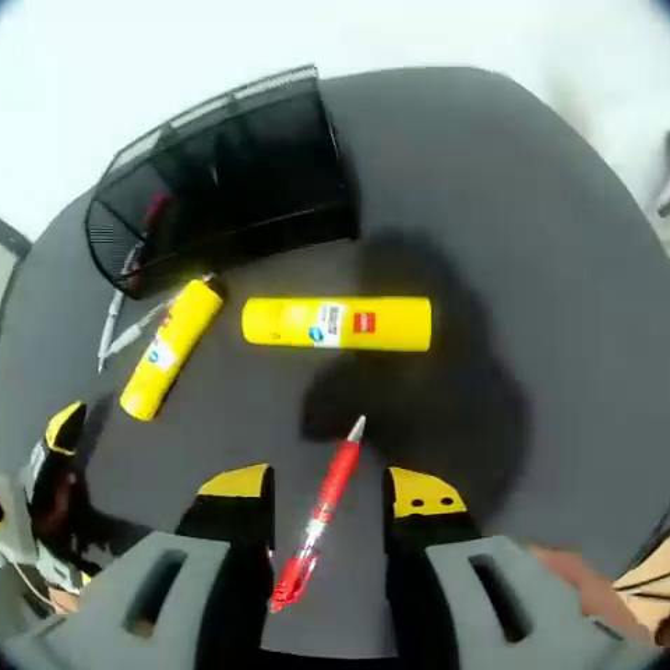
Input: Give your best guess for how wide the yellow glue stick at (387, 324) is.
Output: 3 centimeters
